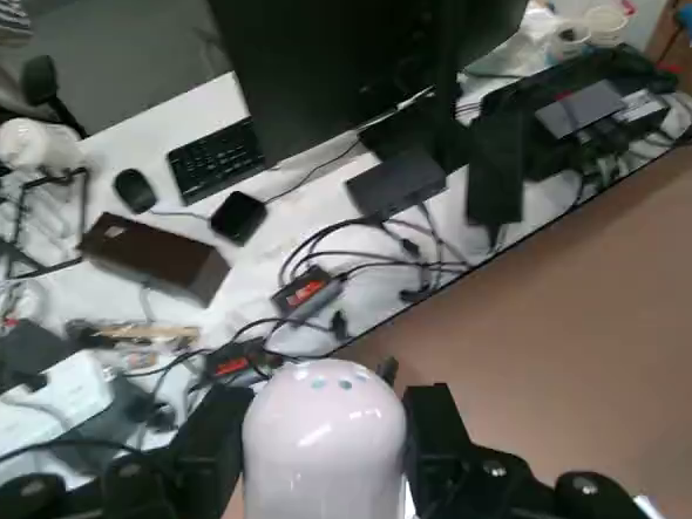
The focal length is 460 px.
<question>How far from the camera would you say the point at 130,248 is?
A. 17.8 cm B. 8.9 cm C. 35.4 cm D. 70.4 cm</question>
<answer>D</answer>
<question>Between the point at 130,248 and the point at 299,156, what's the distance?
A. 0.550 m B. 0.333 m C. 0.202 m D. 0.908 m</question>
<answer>B</answer>
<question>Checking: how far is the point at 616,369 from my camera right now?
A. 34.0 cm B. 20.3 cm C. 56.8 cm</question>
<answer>C</answer>
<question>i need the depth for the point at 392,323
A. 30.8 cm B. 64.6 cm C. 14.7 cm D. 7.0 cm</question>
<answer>B</answer>
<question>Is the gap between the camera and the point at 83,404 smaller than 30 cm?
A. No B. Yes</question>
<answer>A</answer>
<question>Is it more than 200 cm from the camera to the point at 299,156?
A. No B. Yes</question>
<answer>A</answer>
